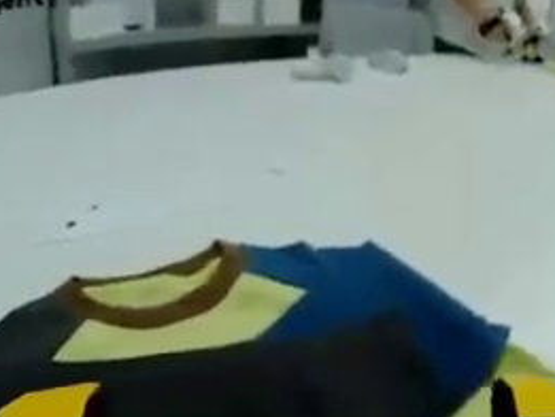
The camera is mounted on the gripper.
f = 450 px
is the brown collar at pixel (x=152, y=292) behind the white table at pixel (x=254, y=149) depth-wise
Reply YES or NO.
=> NO
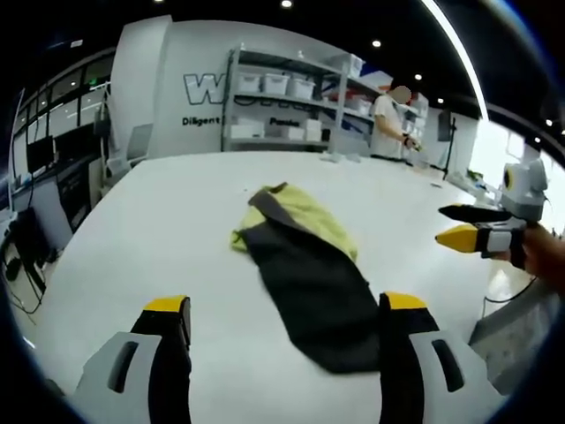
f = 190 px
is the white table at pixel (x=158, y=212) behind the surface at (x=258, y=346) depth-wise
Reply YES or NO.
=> YES
